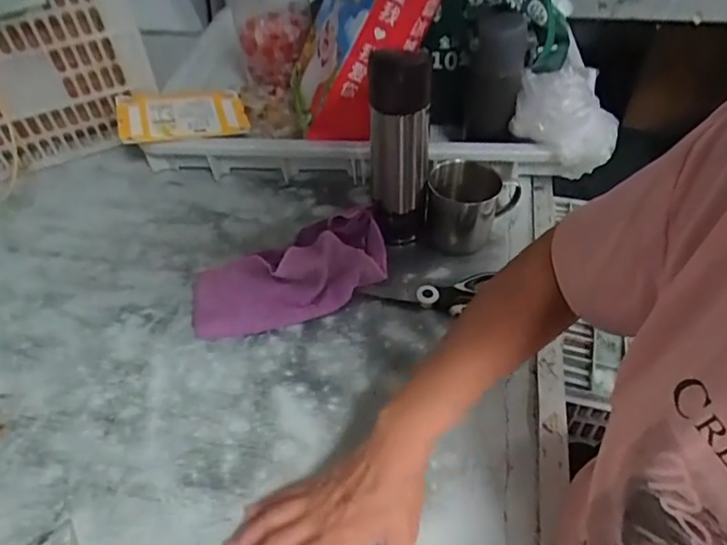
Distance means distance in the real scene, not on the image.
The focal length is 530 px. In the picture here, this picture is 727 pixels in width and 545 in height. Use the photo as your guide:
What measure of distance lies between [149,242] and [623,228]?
1.885ft

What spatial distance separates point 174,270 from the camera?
64.9 centimetres

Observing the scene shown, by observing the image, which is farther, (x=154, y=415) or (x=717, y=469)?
(x=154, y=415)

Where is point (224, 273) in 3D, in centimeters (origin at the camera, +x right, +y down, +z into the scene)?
(-15.4, 0.2, 58.7)

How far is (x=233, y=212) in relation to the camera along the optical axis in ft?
2.40

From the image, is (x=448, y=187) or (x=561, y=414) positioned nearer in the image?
(x=561, y=414)

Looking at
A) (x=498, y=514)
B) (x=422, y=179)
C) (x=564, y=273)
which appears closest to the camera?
(x=564, y=273)

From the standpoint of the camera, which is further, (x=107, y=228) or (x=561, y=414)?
(x=107, y=228)

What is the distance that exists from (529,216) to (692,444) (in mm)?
459

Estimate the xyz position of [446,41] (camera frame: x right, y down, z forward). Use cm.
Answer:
(9.7, -27.2, 62.5)

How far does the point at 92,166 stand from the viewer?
847 millimetres

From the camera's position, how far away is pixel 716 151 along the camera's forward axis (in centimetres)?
27.2

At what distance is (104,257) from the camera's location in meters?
0.68

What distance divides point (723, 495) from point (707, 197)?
143 millimetres

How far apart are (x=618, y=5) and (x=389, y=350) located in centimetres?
101.2

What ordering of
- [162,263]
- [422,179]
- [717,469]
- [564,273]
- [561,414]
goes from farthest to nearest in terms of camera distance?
1. [162,263]
2. [422,179]
3. [561,414]
4. [564,273]
5. [717,469]

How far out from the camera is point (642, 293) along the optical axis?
0.32 meters

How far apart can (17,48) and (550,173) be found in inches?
30.47

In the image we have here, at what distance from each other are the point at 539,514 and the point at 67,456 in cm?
41.7

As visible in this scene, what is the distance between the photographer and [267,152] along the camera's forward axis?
729 millimetres

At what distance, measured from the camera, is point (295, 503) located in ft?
1.35

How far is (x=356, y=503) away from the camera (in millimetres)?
386

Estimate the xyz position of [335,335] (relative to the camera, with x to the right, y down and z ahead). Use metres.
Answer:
(-0.030, 0.067, 0.564)
